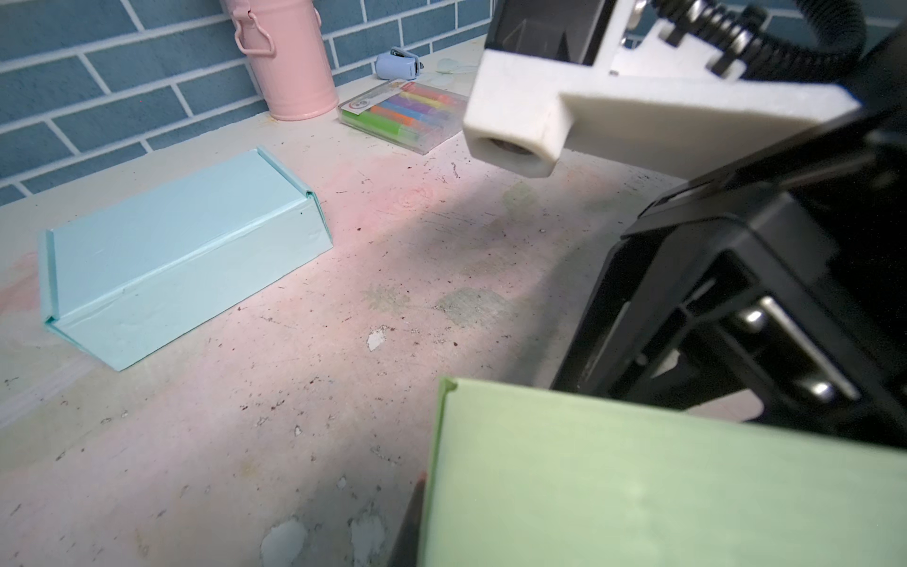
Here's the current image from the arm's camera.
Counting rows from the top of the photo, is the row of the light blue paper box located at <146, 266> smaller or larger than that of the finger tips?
smaller

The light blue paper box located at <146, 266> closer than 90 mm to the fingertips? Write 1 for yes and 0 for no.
0

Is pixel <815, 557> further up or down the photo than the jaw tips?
down

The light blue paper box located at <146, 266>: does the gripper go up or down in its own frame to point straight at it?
up

